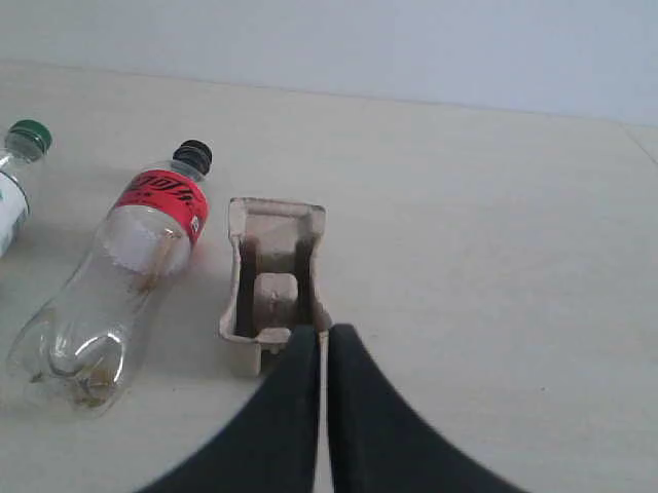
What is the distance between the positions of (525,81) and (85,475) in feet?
2.012

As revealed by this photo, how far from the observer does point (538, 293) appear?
38.9cm

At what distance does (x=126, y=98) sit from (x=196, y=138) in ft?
0.407

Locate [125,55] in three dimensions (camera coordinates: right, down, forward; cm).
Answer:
(-25.3, -21.4, 64.1)

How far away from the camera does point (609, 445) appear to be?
11.55 inches

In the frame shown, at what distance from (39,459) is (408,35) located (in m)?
0.549

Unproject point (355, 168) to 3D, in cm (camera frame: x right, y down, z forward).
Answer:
(2.8, -5.8, 51.1)

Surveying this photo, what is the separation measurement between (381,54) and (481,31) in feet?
0.390

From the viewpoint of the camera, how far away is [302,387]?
8.7cm

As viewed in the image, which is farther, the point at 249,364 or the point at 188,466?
the point at 249,364

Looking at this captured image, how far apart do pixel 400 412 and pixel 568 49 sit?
0.646 m

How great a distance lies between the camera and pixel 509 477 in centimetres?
27.3

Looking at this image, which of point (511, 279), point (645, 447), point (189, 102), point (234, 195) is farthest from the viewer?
point (189, 102)

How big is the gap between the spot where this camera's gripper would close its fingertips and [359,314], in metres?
0.238

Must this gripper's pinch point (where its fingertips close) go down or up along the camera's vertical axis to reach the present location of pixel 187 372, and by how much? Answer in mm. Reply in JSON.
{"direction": "down", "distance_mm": 56}

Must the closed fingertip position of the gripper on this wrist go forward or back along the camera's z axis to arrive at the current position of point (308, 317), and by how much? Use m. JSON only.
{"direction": "forward", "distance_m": 0.194}

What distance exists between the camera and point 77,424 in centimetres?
27.3

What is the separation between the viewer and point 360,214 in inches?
17.72

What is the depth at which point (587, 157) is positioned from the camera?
57.7cm

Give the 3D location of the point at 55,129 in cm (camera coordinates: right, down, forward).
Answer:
(-27.2, -9.6, 51.1)

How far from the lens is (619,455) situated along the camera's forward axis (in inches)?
11.36

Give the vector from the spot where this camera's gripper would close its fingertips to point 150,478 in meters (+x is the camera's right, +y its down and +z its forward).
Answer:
(-0.087, 0.094, 0.134)

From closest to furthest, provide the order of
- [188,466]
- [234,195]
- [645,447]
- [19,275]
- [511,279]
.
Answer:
[188,466]
[645,447]
[19,275]
[511,279]
[234,195]

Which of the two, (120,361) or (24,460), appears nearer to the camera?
(24,460)

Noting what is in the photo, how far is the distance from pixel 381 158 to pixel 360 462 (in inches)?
18.87

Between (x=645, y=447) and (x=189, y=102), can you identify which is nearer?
(x=645, y=447)

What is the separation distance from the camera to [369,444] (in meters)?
0.071
